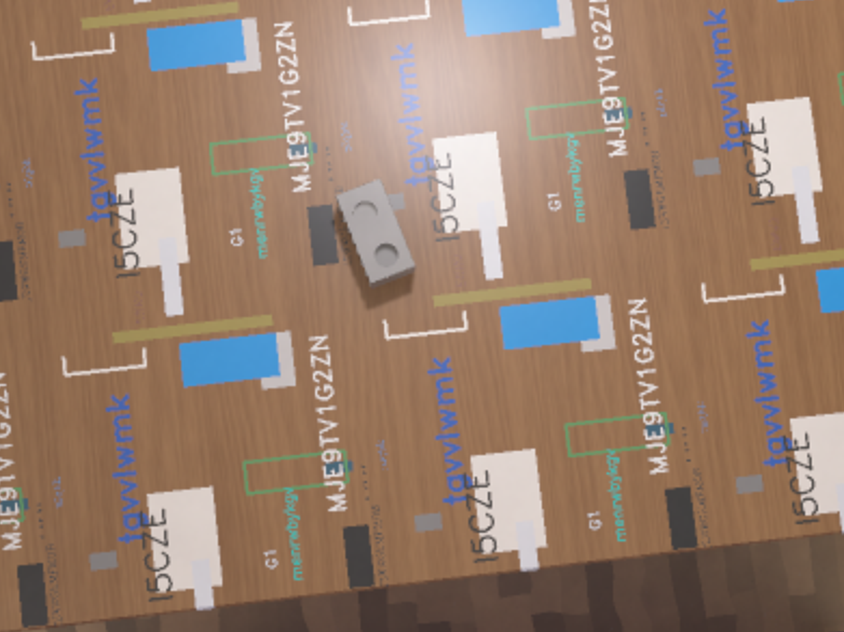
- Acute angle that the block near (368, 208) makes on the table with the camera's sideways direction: 68 degrees
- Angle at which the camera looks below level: 85 degrees
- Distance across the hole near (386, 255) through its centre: 1.6 cm
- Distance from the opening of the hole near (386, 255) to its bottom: 0.7 cm
